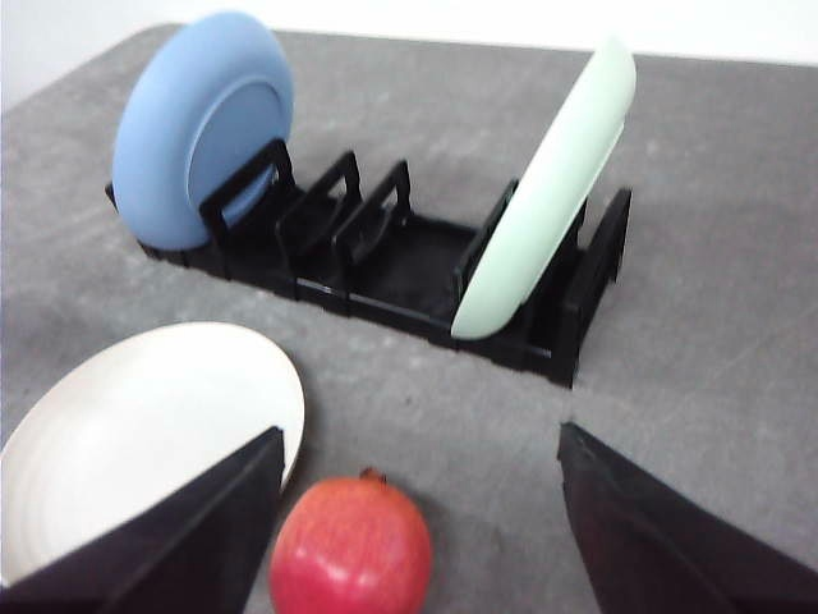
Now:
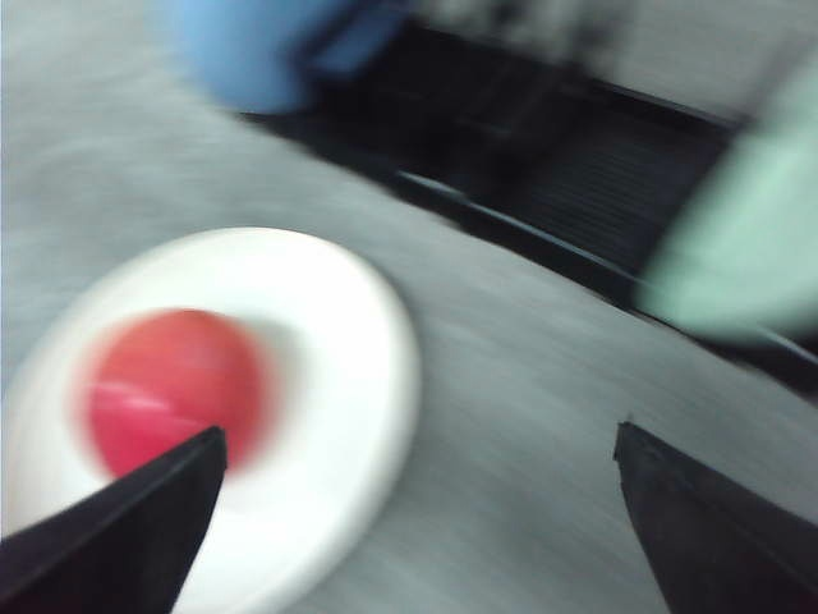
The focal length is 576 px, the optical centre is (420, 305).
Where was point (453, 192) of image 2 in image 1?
[331, 287]
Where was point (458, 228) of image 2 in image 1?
[338, 313]
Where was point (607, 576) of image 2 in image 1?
[448, 509]
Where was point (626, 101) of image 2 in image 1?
[441, 226]
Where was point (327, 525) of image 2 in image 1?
hidden
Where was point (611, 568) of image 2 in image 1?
[450, 504]
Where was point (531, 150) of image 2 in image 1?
[383, 259]
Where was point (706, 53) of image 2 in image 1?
[490, 195]
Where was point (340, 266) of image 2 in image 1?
[255, 342]
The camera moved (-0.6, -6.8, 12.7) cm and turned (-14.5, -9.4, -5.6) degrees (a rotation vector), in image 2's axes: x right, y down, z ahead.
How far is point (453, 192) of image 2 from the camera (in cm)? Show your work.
Match in image 1: (331, 287)
Lens distortion: small
With the camera's turn undone = (331, 287) rotated by (14.5, 9.4, 5.6) degrees = (434, 133)
Parallax in y = 133 - 192 = -59 px
Pixels from centre = 133 - 305 = -172 px
Depth = (focal length · move down - pixels from centre · move ahead) / parallax = (576 · (-6.8) - (-172) · 12.7) / (-59) = (-3916.8 - (-2184.4)) / (-59) = -1732.4 / (-59) = 29.4 cm
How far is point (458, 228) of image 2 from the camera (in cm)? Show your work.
Match in image 1: (338, 313)
Lens distortion: small
With the camera's turn undone = (338, 313) rotated by (14.5, 9.4, 5.6) degrees = (439, 161)
Parallax in y = 161 - 228 = -67 px
Pixels from centre = 161 - 305 = -144 px
Depth = (focal length · move down - pixels from centre · move ahead) / parallax = (576 · (-6.8) - (-144) · 12.7) / (-67) = (-3916.8 - (-1828.8)) / (-67) = -2088 / (-67) = 31.2 cm
